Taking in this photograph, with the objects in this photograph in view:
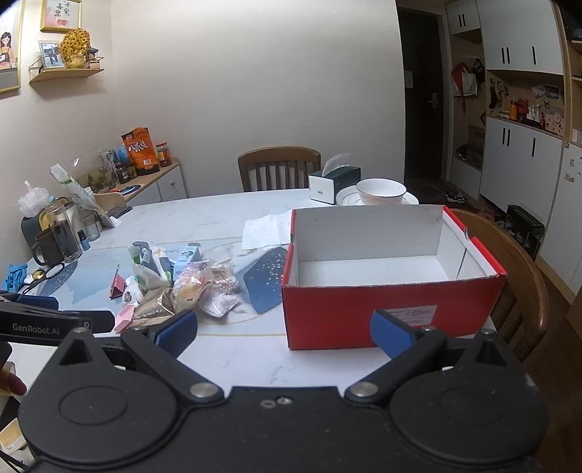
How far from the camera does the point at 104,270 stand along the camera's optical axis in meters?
0.478

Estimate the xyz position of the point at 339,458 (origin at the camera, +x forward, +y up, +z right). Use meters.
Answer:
(0.037, -0.037, 0.010)

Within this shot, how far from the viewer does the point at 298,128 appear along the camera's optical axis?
834mm

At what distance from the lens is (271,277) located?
0.423 meters

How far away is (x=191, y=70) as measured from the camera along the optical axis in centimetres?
76.6

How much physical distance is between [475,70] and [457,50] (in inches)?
4.70

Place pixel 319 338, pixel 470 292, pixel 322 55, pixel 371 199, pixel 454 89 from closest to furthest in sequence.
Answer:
pixel 470 292
pixel 319 338
pixel 371 199
pixel 322 55
pixel 454 89

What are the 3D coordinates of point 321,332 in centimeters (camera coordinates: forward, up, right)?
(27.5, -8.7, 4.0)

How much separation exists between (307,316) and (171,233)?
1.493 ft

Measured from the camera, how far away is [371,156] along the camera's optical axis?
2.718 feet

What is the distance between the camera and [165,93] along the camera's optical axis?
32.35 inches

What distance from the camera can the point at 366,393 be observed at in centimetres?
5.5

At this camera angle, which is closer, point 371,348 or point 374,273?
point 371,348

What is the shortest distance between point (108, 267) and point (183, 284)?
0.282 m

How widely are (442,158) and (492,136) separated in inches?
12.91

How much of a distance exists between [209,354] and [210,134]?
825 mm

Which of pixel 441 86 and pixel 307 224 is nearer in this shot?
pixel 307 224

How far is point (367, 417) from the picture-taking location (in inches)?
1.85

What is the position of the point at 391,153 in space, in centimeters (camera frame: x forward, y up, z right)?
(80.6, 31.8, 35.8)

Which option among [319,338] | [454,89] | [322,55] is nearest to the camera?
[319,338]

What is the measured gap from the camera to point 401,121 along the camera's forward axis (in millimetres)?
738

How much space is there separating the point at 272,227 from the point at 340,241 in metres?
0.202

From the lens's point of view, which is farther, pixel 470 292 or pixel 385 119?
pixel 385 119
